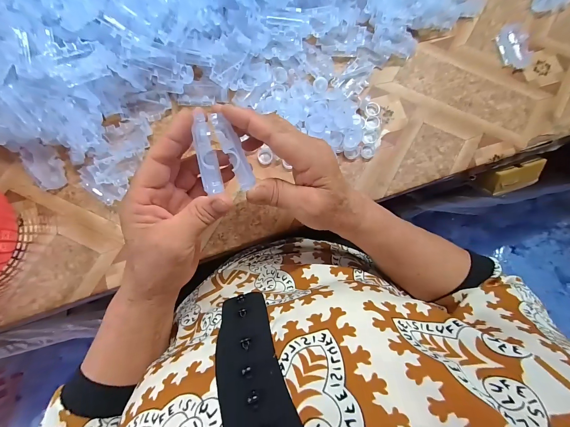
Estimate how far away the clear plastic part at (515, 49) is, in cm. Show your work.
Edge pixels: (515, 24), (515, 69)
Actual span ≈ 7.1 cm
Apparent span = 69 - 24 = 45 px
Focal length ≈ 260 px
Depth = focal length * actual span / apparent span = 260 * 7.1 / 45 = 41.0 cm
